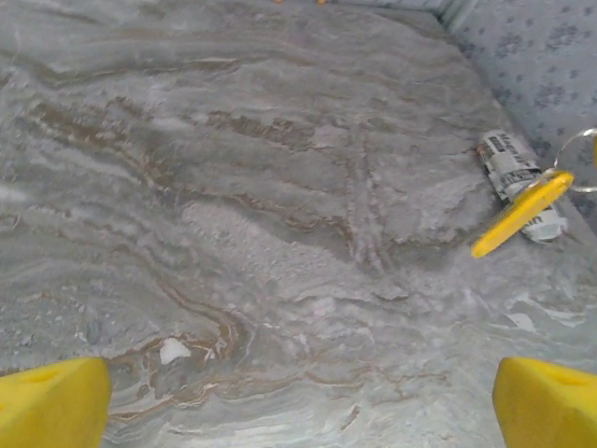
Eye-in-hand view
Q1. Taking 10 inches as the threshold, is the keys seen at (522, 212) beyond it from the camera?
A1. No.

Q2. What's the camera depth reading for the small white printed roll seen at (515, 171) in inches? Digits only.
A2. 20.8

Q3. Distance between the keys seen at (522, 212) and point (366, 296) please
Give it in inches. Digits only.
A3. 9.4

